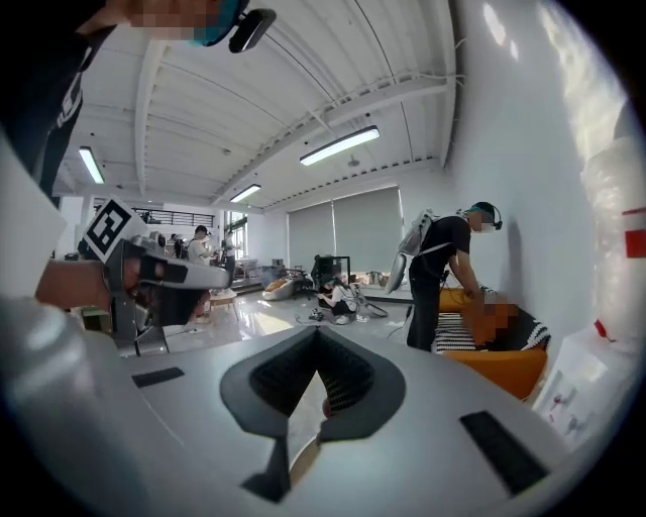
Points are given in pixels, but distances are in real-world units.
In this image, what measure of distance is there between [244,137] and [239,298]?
365.8 centimetres

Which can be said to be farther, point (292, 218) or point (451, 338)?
point (292, 218)

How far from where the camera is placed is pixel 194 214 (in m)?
5.622

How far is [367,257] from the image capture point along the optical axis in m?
3.458

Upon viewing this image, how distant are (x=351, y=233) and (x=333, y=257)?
109.8 centimetres

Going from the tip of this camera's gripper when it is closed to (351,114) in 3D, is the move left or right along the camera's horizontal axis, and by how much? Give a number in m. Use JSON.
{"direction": "right", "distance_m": 0.356}

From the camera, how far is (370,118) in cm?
158.3

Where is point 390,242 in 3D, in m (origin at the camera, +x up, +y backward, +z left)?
(0.232, -3.145, -1.501)

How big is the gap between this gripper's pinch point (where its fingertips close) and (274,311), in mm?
3112

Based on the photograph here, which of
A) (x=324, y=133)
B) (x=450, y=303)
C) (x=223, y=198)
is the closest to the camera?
(x=450, y=303)

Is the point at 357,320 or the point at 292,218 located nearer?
the point at 357,320

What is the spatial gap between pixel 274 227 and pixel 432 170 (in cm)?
469.4

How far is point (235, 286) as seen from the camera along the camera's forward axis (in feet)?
14.127

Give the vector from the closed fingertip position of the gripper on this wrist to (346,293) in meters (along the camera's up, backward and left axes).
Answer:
(-0.570, -2.211, -0.405)

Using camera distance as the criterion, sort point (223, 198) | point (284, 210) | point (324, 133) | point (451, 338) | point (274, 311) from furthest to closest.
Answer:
point (284, 210)
point (223, 198)
point (274, 311)
point (324, 133)
point (451, 338)

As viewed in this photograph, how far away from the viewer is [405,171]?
9.056 ft

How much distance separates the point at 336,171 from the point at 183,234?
23.231ft

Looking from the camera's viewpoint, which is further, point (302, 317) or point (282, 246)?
point (282, 246)

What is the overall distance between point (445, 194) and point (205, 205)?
5.838m

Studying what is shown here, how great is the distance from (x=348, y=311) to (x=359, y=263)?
1532mm

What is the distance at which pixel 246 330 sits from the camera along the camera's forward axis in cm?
202.7

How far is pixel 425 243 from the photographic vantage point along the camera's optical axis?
1059mm

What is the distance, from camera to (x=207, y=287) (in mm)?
154

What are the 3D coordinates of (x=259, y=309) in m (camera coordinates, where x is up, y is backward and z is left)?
(-1.173, -2.955, 1.282)

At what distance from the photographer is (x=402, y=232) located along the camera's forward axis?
299.5 cm

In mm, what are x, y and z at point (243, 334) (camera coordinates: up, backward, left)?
(-1168, -1899, 1111)

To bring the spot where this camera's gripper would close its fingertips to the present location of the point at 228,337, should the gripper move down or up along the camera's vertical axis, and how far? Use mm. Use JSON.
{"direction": "down", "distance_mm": 1123}
